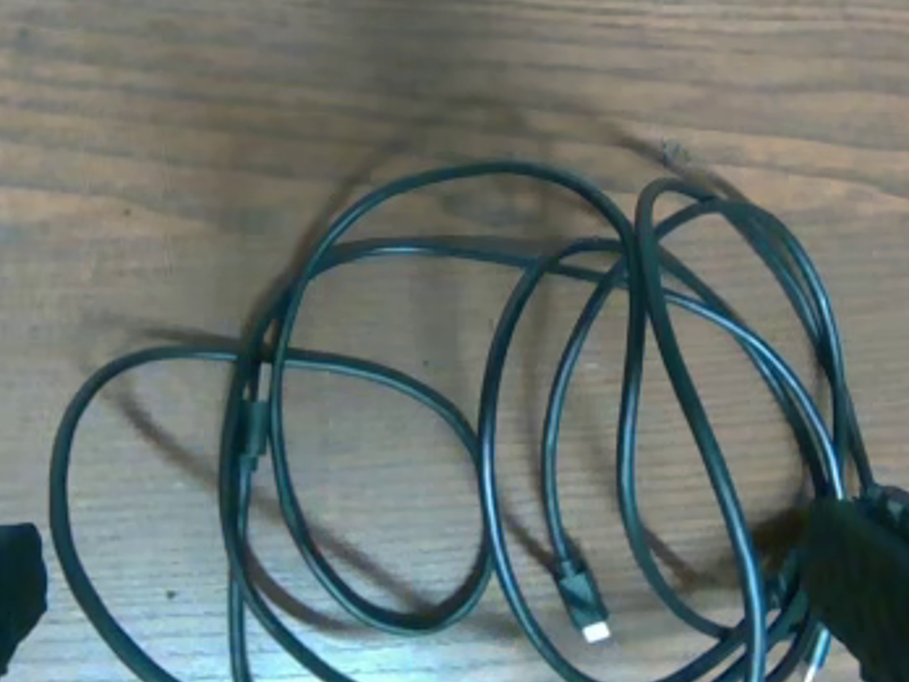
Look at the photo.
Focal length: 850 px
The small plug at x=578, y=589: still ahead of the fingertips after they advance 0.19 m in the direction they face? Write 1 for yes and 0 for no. 0
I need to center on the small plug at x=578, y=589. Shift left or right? right
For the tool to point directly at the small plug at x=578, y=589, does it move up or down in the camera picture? down
